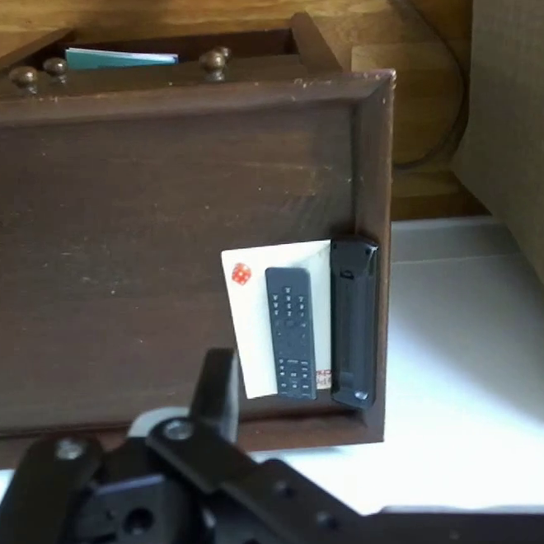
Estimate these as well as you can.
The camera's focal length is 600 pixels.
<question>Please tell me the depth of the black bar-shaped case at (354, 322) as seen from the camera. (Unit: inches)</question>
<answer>That's 24.3 in.</answer>
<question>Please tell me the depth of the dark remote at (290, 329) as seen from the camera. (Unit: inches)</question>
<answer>That's 24.7 in.</answer>
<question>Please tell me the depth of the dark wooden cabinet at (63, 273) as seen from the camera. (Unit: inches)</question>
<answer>That's 24.5 in.</answer>
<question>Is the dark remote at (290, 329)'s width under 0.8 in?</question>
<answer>No.</answer>
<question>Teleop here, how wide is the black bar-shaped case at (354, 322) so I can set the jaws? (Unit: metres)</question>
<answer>About 0.046 m.</answer>
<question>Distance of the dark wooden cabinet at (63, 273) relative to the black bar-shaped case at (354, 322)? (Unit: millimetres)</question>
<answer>About 303 mm apart.</answer>
